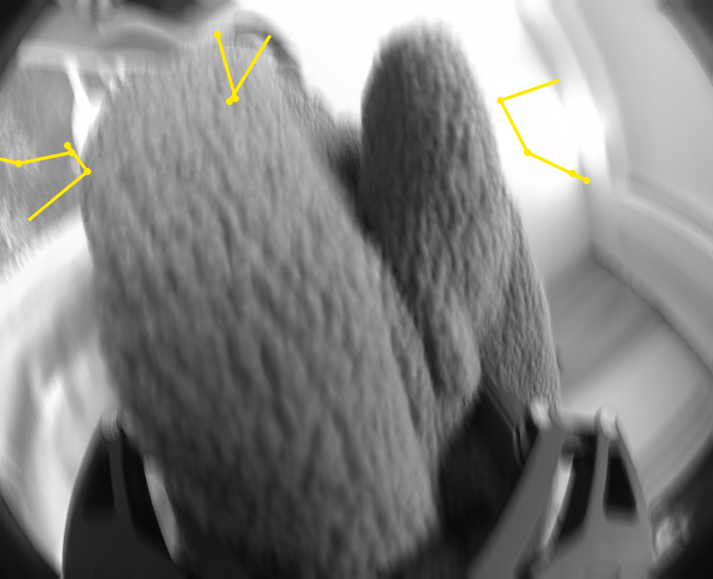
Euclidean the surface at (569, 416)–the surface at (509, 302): 5.7 ft
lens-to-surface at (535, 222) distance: 5.3 ft
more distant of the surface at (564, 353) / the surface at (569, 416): the surface at (564, 353)
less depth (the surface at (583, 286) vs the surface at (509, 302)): the surface at (509, 302)
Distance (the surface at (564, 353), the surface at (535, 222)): 3.0 ft
